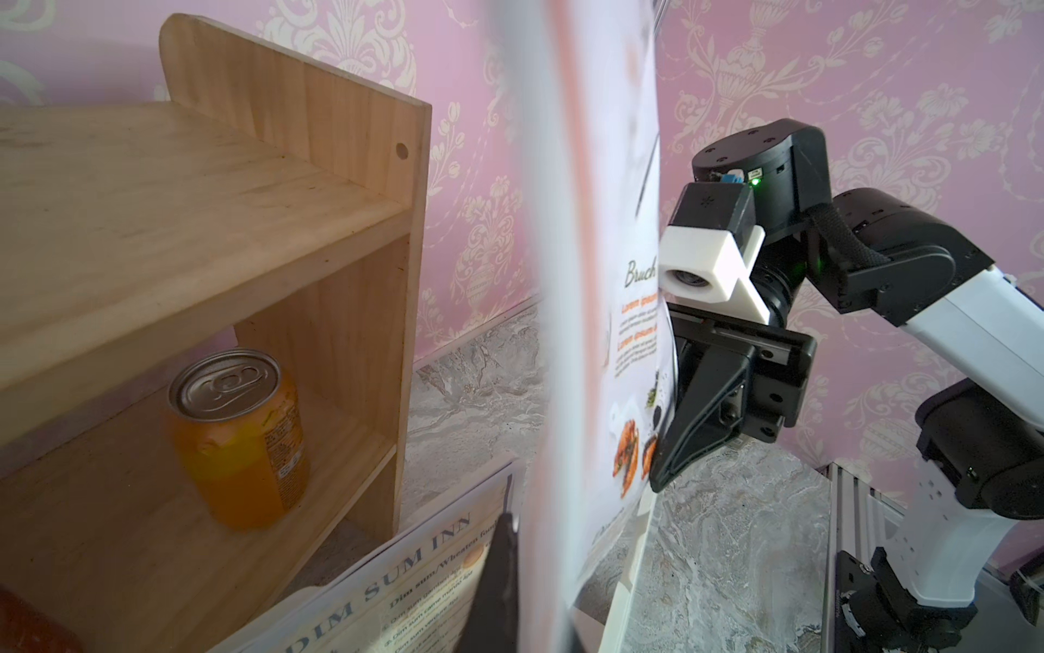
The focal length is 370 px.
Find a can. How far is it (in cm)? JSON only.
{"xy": [237, 438], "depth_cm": 20.3}
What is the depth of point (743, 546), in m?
0.584
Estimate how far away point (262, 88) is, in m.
0.214
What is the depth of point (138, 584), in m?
0.226
